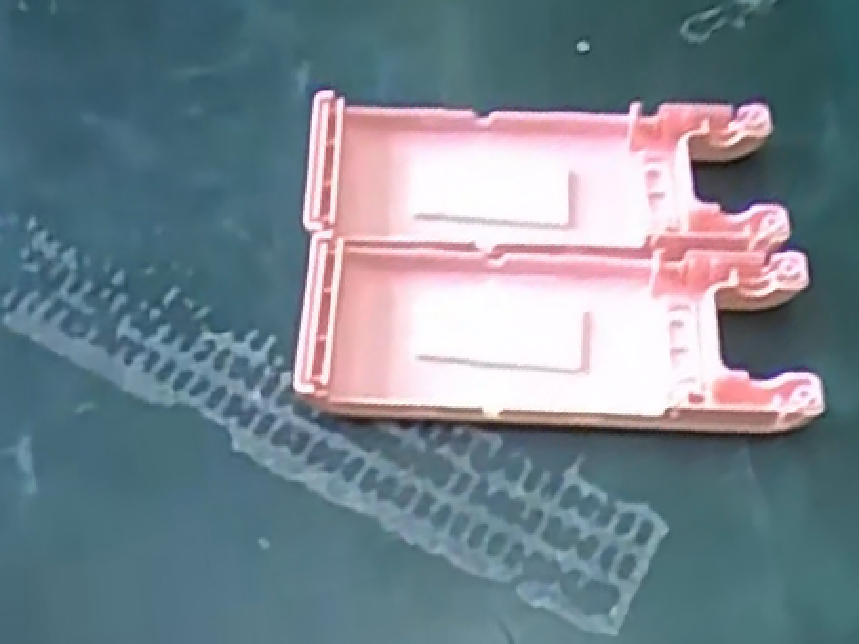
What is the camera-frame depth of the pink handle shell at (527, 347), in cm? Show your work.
Edges: (294, 360), (818, 377)
True size across the view: about 11.1 cm
Size in the image = sqrt((818 - 294)^2 + (377 - 360)^2) = 524 px
Focal length: about 1150 px
Distance from the camera = focal length * true size / size in the image = 1150 * 11.1 / 524 = 24.4 cm
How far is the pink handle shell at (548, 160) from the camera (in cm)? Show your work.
Edges: (303, 199), (787, 215)
True size across the view: about 11.0 cm
Size in the image = sqrt((787 - 303)^2 + (215 - 199)^2) = 484 px
Distance from the camera = focal length * true size / size in the image = 1150 * 11.0 / 484 = 26.1 cm
